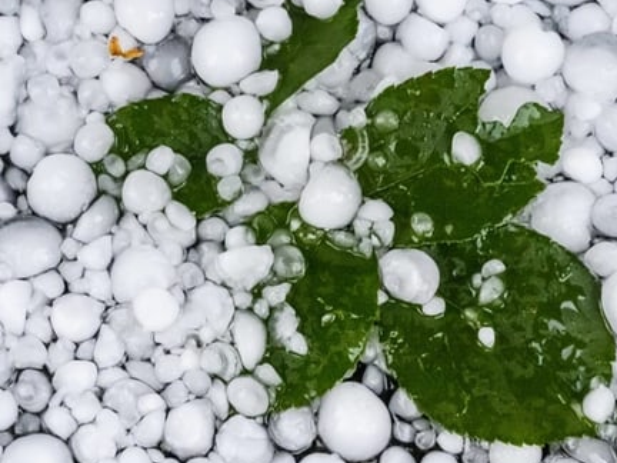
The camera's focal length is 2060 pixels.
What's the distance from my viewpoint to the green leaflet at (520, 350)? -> About 0.429 m
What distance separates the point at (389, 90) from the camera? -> About 0.436 m
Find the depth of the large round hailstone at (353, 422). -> About 0.432 m
